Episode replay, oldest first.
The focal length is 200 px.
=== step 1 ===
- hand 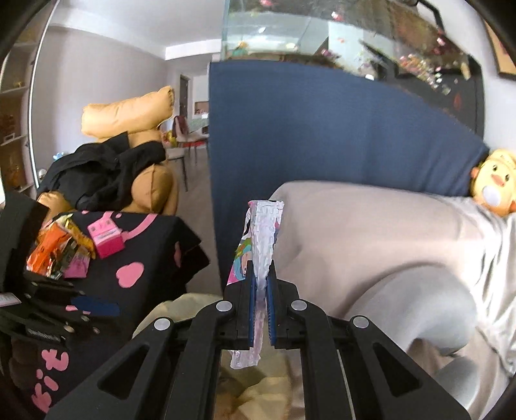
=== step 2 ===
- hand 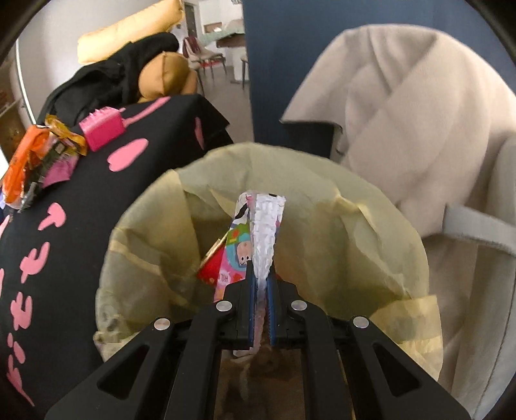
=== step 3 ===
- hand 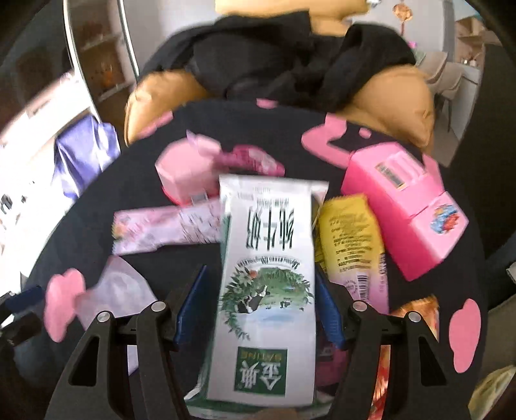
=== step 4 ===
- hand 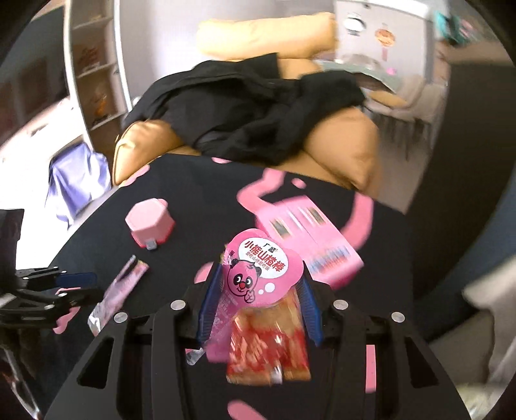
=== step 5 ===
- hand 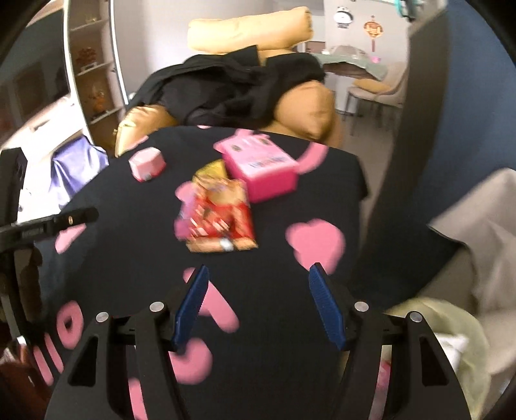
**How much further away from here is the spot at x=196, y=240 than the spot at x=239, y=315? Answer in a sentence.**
The depth offset of the spot at x=196, y=240 relative to the spot at x=239, y=315 is 0.039 m.

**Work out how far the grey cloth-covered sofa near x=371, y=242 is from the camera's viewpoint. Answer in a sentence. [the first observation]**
The photo places the grey cloth-covered sofa near x=371, y=242 at a depth of 0.211 m.

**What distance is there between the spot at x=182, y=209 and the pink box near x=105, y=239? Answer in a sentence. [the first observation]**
Taking depth into account, the spot at x=182, y=209 and the pink box near x=105, y=239 are 1.565 m apart.

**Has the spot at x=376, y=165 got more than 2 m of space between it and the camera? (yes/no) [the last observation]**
no

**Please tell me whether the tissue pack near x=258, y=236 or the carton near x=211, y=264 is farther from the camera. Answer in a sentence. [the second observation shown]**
Between the tissue pack near x=258, y=236 and the carton near x=211, y=264, the object deeper in the scene is the carton.

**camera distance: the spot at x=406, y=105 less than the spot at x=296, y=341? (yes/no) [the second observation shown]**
no

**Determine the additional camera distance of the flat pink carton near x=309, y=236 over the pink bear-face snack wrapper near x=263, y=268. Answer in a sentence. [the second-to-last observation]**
The flat pink carton near x=309, y=236 sits deeper in the scene than the pink bear-face snack wrapper near x=263, y=268, by 0.088 m.

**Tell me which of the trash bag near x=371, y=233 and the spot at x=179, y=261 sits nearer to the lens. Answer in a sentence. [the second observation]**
Looking at the trash bag near x=371, y=233 and the spot at x=179, y=261, the camera sits closer to the trash bag near x=371, y=233.

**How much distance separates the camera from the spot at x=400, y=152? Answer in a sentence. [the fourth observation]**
Seen from the camera, the spot at x=400, y=152 lies at a depth of 1.664 m.

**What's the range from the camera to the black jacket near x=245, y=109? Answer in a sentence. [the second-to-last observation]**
The distance from the camera to the black jacket near x=245, y=109 comes out to 0.475 m.

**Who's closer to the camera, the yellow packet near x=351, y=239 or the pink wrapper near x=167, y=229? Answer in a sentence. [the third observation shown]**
From the camera's viewpoint, the closer of the yellow packet near x=351, y=239 and the pink wrapper near x=167, y=229 is the yellow packet.

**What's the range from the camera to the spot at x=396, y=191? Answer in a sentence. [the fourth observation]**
Seen from the camera, the spot at x=396, y=191 lies at a depth of 1.212 m.

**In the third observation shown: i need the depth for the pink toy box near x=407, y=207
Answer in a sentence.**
Seen from the camera, the pink toy box near x=407, y=207 lies at a depth of 0.109 m.

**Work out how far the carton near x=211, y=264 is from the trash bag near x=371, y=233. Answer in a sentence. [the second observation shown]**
From the carton near x=211, y=264 to the trash bag near x=371, y=233 it is 0.120 m.

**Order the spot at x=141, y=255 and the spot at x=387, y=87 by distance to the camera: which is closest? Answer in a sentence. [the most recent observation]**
Of the spot at x=141, y=255 and the spot at x=387, y=87, the lower depth value goes to the spot at x=141, y=255.

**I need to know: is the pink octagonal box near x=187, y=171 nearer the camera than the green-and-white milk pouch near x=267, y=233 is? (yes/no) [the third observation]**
no

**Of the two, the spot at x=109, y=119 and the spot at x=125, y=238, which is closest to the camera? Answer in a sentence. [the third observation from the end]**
Checking the spot at x=109, y=119 against the spot at x=125, y=238, the one with less depth is the spot at x=125, y=238.

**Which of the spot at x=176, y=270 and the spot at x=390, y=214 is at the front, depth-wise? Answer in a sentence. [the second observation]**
For the spot at x=176, y=270 versus the spot at x=390, y=214, closer to the camera is the spot at x=390, y=214.

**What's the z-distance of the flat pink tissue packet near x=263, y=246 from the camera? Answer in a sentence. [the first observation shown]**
Seen from the camera, the flat pink tissue packet near x=263, y=246 lies at a depth of 0.106 m.

